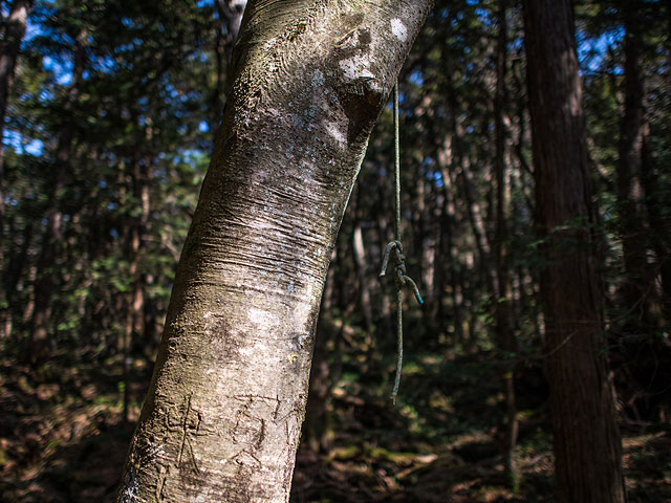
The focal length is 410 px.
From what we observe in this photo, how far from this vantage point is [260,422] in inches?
35.8

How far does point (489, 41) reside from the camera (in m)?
6.61

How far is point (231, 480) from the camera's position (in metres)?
0.86

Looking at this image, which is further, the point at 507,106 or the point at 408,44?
the point at 507,106

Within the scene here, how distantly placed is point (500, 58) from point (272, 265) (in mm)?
5573

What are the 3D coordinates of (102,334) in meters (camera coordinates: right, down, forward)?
(-6.10, 2.18, 10.77)

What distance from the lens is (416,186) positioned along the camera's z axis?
13.5 meters

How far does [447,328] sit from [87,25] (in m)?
11.9

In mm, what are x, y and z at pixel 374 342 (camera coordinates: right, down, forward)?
(1125, 2595, 11773)

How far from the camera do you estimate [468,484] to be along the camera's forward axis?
17.6 feet

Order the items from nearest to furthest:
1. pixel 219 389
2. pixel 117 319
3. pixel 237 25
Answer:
pixel 219 389
pixel 237 25
pixel 117 319

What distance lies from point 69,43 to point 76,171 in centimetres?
315

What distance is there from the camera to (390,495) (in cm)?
530

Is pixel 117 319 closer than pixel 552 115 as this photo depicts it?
No

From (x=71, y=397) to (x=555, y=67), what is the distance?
989 centimetres

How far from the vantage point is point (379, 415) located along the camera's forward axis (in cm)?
801

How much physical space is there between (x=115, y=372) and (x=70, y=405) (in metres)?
1.77

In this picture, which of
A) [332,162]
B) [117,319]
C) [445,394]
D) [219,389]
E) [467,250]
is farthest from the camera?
[467,250]

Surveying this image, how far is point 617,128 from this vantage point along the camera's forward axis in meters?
5.82

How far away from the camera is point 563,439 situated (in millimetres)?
3209

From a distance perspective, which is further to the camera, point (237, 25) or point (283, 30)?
point (237, 25)

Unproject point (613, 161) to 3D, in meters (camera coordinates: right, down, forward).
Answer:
(2.46, -0.79, 3.63)

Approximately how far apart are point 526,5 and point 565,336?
3.04 meters
